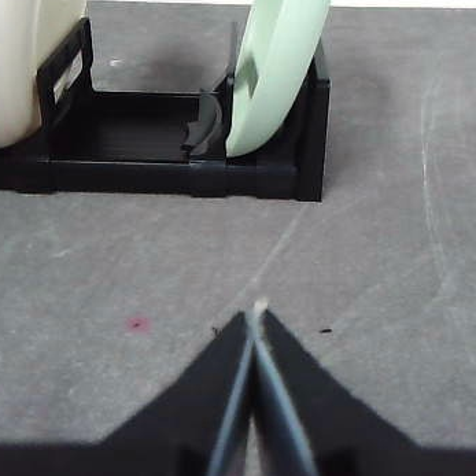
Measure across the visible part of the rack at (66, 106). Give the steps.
Real size ≈ 10.1 cm
Endpoints: (64, 191), (69, 35)
Size in the image = √((69 - 64)² + (191 - 35)²) = 156 px
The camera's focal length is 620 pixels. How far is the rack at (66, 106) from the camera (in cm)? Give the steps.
Depth = focal length · real size / size in the image = 620 · 10.1 / 156 = 40.1 cm
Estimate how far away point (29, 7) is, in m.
0.32
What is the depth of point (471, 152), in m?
0.44
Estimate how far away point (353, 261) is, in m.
0.34
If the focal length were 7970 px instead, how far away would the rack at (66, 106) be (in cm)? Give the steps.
Depth = focal length · real size / size in the image = 7970 · 10.1 / 156 = 516.0 cm
